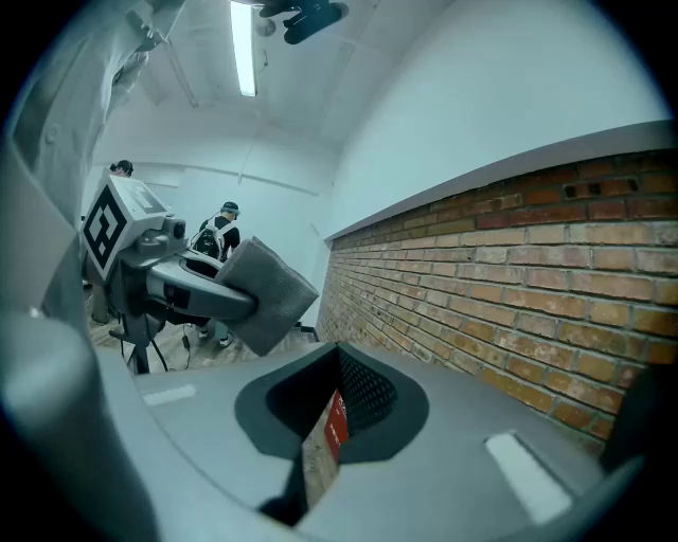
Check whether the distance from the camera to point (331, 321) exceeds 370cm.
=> Nope.
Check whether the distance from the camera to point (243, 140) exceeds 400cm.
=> Nope.
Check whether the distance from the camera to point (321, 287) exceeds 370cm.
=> Nope.
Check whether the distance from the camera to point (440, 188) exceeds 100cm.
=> Nope.
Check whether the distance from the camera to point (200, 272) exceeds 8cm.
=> Yep.
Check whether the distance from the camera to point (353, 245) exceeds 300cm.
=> Nope.
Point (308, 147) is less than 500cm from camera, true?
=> Yep.
